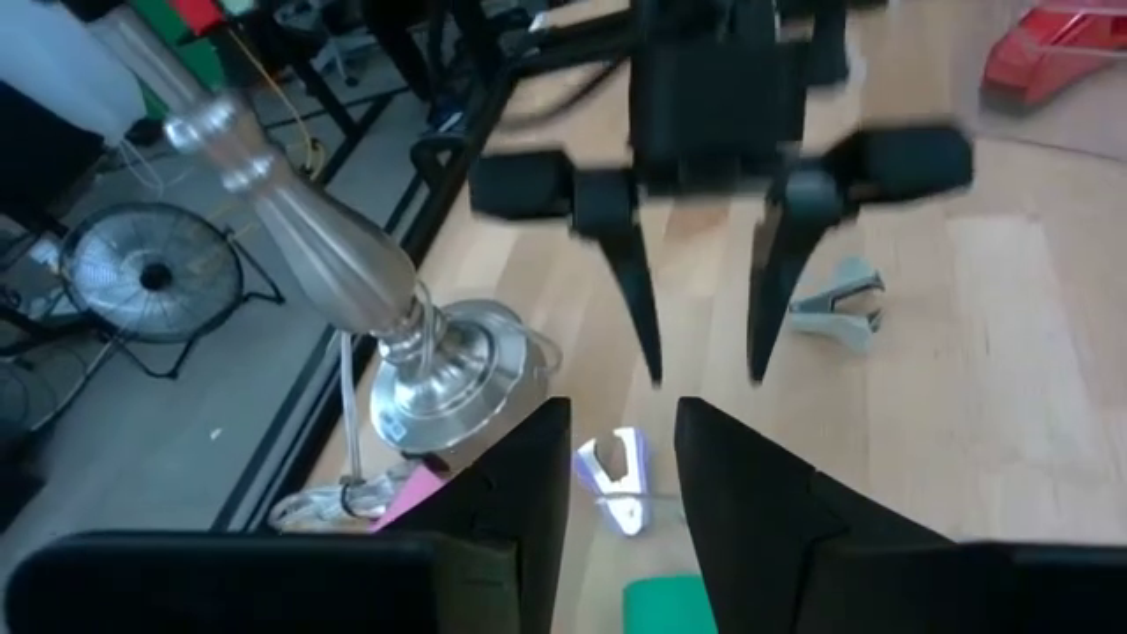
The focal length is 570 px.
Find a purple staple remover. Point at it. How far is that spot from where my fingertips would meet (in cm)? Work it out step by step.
Where the fingertips would meet: at (621, 422), depth ≈ 11.0 cm
Purple staple remover: at (624, 509), depth ≈ 32.4 cm
Forward = object depth − fingertip depth = 32.4 − 11.0 = 21.4 cm
Right of the fingertips ≈ 2.2 cm
Down from the fingertips ≈ 8.7 cm
Total distance = √(forward² + right² + down²) = √(21.4² + 2.2² + 8.7²) = 23.2 cm
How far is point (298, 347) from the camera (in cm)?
206.0
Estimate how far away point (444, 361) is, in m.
0.372
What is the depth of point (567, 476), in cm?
9.3
